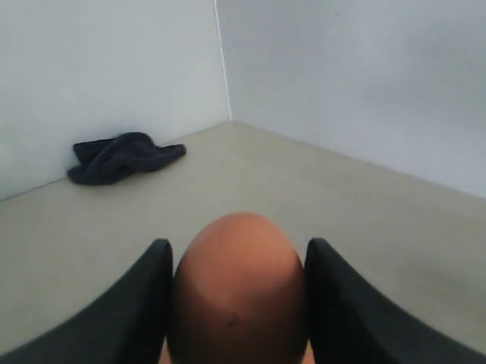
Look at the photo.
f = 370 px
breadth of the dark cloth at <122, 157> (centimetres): 8
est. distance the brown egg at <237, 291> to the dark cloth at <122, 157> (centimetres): 58
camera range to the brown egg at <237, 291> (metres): 0.09
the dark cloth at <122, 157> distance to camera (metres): 0.64
